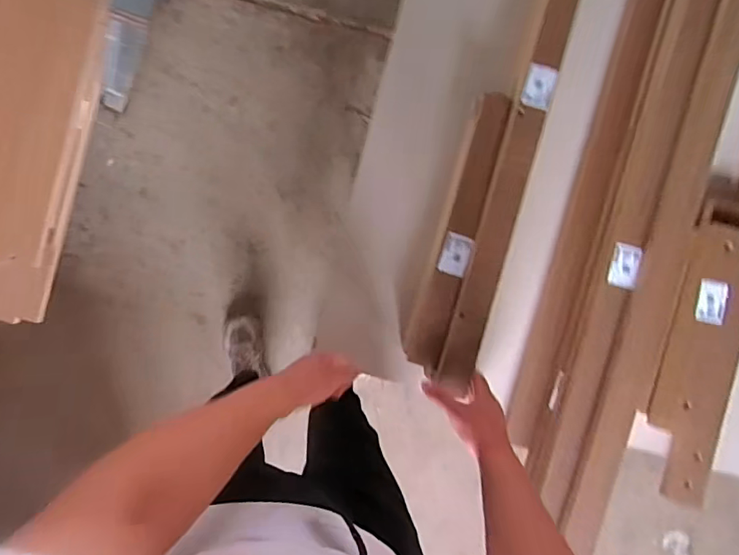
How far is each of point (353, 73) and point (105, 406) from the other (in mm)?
1216

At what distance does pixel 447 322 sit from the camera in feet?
2.481

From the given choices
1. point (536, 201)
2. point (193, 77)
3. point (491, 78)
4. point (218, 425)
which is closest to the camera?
point (218, 425)

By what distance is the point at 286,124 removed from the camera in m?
1.415

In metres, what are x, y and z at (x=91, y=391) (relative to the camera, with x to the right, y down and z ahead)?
(-0.826, 0.333, 1.396)

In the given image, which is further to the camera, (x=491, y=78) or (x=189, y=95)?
(x=189, y=95)

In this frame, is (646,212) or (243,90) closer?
(646,212)

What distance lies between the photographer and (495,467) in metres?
0.618

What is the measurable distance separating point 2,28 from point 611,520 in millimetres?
2016

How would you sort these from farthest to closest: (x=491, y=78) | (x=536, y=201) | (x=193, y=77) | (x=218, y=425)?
1. (x=193, y=77)
2. (x=536, y=201)
3. (x=491, y=78)
4. (x=218, y=425)

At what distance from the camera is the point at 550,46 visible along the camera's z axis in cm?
71.3

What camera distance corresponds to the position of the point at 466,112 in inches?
30.07

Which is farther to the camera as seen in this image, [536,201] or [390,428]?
[390,428]

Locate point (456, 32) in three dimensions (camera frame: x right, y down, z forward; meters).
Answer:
(0.140, -0.401, 0.759)

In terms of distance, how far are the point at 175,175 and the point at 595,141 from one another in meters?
1.139

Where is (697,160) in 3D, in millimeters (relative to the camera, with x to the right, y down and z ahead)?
(503, -183, 760)

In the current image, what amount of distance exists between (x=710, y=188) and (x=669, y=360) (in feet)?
0.966

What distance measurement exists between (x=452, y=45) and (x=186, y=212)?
3.206 ft

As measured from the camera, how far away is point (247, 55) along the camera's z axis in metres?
1.364

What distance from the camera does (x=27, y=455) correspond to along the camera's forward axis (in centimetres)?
137.4

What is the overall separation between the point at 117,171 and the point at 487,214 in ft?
3.747

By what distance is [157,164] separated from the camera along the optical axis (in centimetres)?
137.9

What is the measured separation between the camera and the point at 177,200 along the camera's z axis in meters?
1.411
